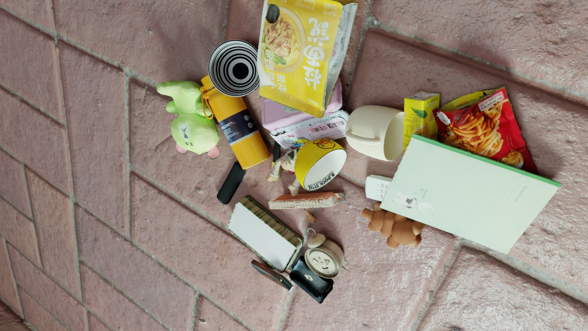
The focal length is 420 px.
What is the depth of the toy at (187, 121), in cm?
105.5
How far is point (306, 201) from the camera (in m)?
0.96
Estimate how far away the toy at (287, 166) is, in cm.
95.7
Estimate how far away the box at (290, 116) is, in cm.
88.8
